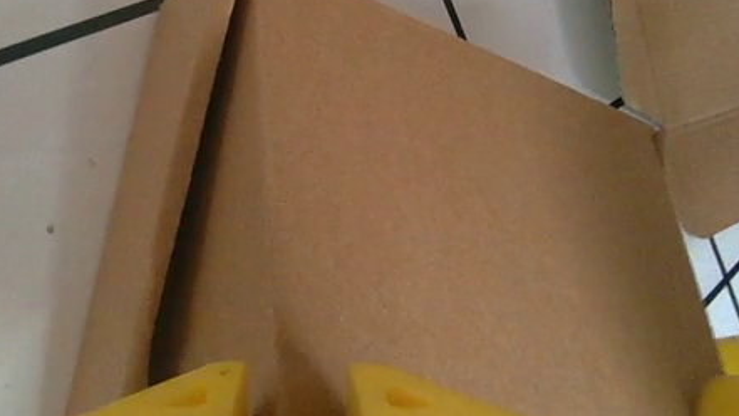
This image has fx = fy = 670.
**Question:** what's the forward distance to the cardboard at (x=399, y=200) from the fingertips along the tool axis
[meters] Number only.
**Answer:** 0.042

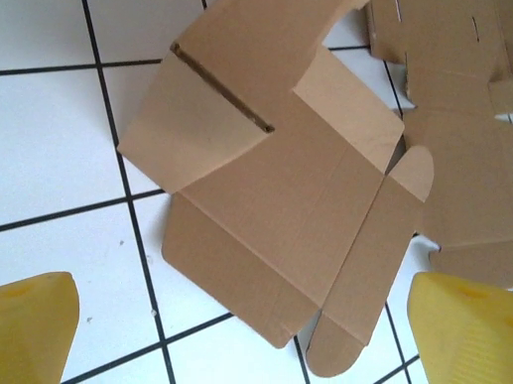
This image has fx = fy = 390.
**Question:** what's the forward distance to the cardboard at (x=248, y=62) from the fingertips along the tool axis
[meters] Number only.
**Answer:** 0.090

